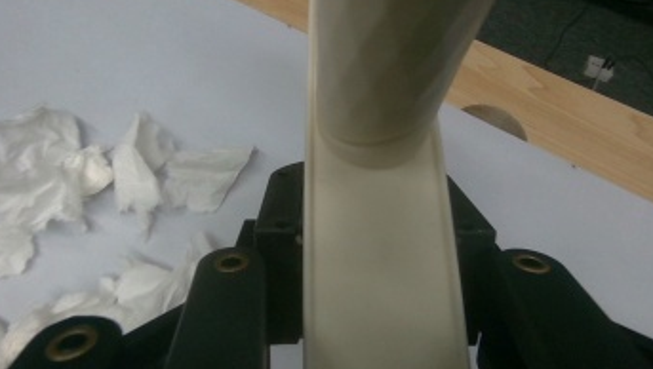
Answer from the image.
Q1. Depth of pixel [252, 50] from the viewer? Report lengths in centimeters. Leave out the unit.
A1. 26.9

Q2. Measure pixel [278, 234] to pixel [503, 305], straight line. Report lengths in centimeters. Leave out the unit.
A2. 4.1

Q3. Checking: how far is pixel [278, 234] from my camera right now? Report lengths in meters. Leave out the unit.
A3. 0.080

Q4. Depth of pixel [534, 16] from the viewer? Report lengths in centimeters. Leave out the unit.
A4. 137.8

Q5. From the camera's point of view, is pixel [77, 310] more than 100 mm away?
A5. yes

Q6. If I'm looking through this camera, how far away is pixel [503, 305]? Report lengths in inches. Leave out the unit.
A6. 2.6

